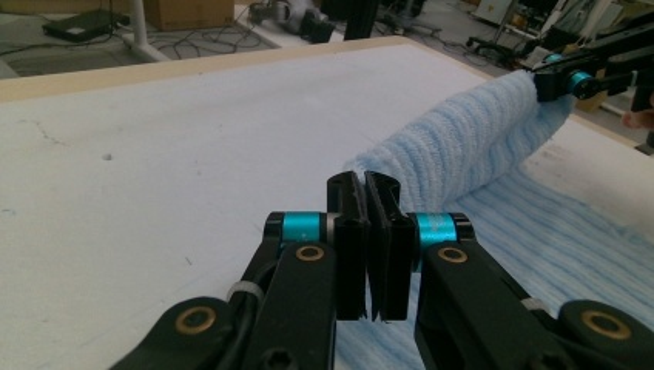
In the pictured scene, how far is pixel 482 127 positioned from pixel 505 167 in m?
0.068

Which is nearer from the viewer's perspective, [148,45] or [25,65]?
[25,65]

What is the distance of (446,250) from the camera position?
0.072m

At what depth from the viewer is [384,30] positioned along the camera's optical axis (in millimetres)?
2930

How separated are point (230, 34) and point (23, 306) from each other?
2357 mm

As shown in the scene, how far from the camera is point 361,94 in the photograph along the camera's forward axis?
37.6 centimetres

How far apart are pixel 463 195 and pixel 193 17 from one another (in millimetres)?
2334

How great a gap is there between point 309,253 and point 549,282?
20.9 centimetres

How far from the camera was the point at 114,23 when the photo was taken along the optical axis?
1862 millimetres

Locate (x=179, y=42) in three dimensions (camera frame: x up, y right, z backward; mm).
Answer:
(833, -860, -1940)

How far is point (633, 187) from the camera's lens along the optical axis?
34.7 cm

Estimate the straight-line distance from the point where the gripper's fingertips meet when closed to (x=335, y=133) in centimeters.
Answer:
19.6

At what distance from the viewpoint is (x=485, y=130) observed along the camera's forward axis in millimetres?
216

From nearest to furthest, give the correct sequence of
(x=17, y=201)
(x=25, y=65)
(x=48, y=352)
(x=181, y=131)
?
(x=48, y=352)
(x=17, y=201)
(x=181, y=131)
(x=25, y=65)

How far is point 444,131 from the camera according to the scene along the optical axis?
19.7 cm

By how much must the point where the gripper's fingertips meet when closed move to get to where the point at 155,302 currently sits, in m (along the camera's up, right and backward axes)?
(-0.047, -0.089, -0.040)

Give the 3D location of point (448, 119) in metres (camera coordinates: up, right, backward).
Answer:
(0.040, 0.073, -0.202)

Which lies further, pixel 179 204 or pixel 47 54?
pixel 47 54

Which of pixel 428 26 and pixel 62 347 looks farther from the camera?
pixel 428 26

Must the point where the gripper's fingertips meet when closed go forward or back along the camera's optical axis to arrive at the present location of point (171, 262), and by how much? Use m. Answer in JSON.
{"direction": "forward", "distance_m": 0.057}

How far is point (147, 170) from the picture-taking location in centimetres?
21.7

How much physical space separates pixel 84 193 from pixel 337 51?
391 mm

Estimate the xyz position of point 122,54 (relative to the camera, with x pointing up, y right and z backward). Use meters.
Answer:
(0.667, -1.045, -1.697)

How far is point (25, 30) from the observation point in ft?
5.470

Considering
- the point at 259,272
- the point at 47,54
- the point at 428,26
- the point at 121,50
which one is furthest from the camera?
the point at 428,26

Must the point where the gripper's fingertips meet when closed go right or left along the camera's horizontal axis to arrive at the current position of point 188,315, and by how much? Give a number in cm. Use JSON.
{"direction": "left", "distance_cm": 3.3}

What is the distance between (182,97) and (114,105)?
0.053m
